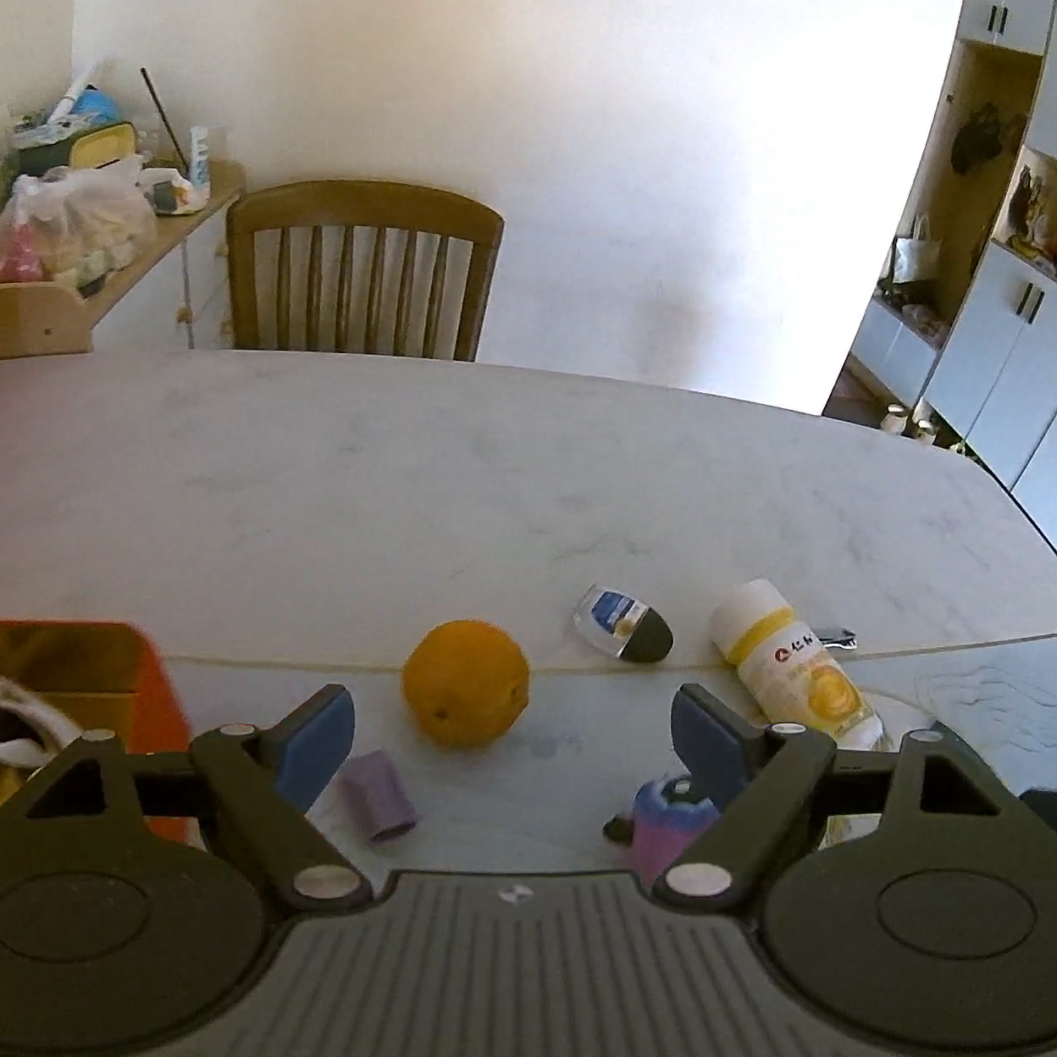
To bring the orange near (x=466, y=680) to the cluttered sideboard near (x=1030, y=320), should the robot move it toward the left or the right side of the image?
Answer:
Right.
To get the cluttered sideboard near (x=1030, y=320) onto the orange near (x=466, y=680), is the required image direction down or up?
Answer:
Down.
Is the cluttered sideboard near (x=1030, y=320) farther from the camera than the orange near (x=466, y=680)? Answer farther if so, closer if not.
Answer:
Farther.
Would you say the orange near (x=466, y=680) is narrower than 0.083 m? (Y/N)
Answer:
Y.
